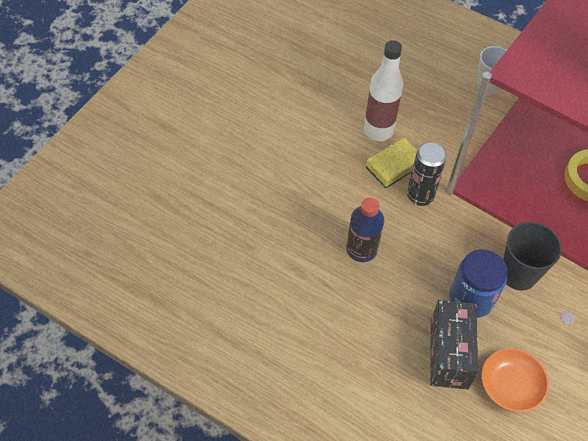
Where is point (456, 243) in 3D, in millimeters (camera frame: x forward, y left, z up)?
(1539, -295, -42)

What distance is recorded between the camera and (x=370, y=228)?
1.424 m

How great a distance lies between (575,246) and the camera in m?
1.528

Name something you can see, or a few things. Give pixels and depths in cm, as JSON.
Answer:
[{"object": "jar", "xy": [480, 281], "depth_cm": 137.6}, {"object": "bottle", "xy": [365, 231], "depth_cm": 142.7}]

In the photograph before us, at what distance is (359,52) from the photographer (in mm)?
1785

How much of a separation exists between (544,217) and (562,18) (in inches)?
14.46

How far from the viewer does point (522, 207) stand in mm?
1570

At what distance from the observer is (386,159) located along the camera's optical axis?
5.259 ft

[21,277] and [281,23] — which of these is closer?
[21,277]

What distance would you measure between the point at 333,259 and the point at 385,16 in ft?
2.048

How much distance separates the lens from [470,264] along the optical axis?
1392mm

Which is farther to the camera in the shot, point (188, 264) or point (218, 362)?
point (188, 264)

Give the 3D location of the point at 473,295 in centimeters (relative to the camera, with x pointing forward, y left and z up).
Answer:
(139.2, -29.6, -12.4)

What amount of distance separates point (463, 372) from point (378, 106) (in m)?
0.525

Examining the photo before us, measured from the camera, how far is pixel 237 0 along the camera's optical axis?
6.097ft

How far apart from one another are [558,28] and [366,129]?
1.384ft

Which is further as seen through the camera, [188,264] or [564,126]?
[564,126]

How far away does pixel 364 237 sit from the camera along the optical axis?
1440mm
